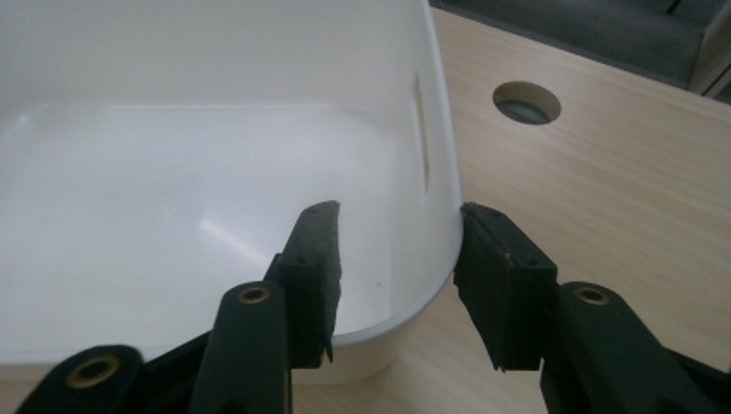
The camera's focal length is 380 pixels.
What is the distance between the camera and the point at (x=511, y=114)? That's 28.3 centimeters.
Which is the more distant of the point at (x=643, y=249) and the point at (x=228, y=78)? I think the point at (x=228, y=78).
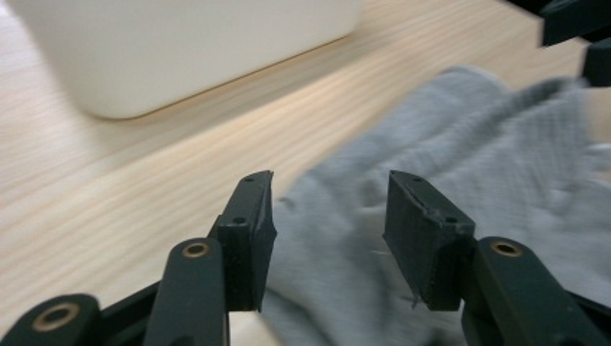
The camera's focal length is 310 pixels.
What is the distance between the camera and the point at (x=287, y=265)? That's 16.0 centimeters.
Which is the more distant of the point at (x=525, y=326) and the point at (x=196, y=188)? I think the point at (x=196, y=188).
